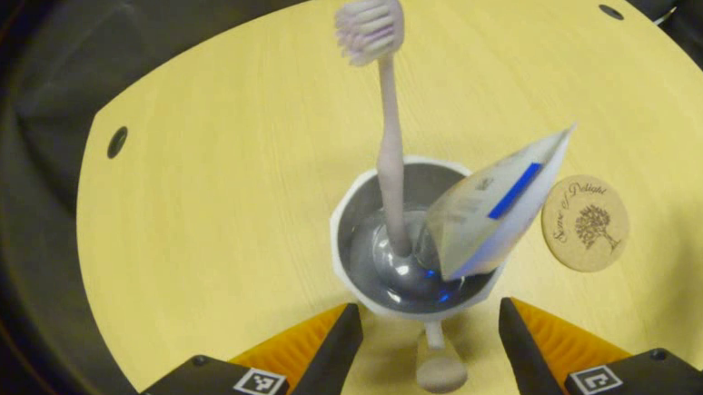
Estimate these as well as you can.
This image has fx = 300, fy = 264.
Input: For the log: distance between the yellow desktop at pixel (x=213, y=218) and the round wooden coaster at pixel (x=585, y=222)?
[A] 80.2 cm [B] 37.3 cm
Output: [B] 37.3 cm
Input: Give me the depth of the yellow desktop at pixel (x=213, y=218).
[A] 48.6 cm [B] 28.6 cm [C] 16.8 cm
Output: [B] 28.6 cm
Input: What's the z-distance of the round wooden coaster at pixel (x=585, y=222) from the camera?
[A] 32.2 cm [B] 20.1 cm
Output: [B] 20.1 cm
